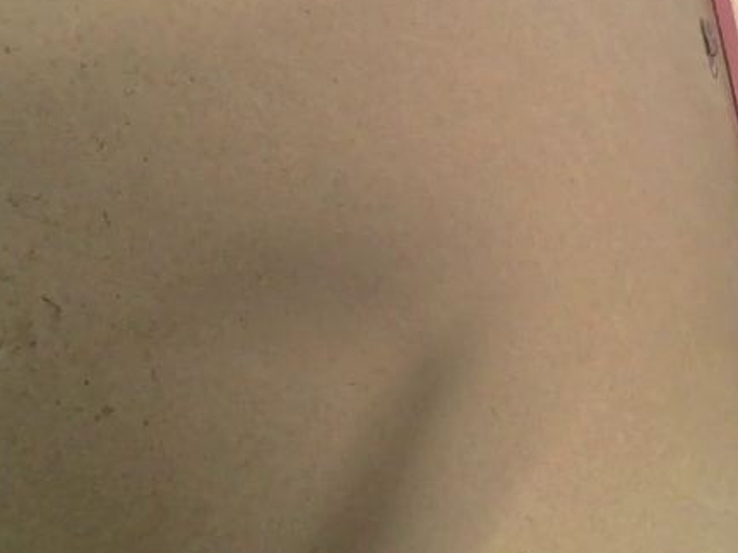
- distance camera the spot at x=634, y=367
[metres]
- ~0.241 metres
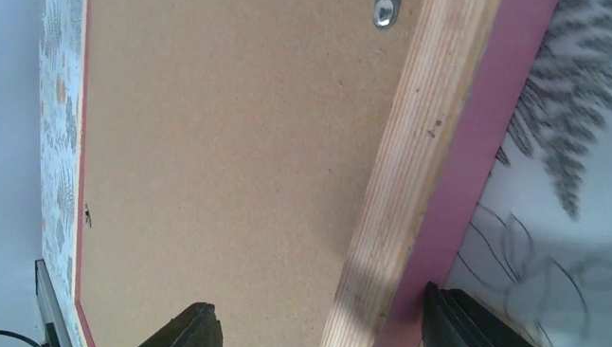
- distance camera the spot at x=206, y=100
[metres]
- ~0.191 metres
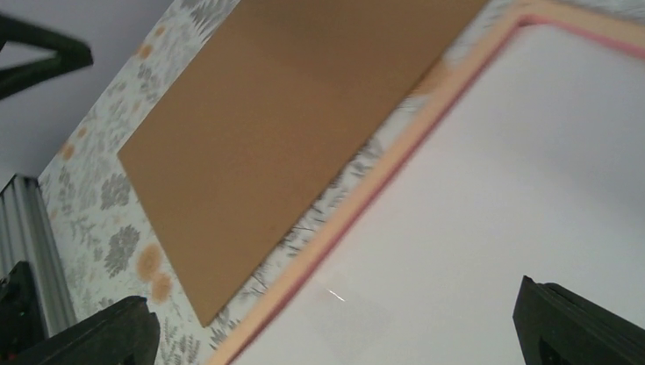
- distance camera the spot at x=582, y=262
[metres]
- ~0.218 metres
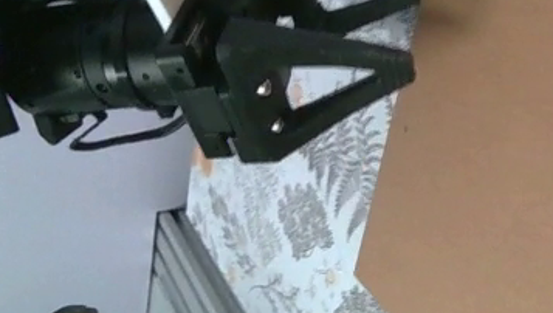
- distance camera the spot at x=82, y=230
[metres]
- ~0.714 metres
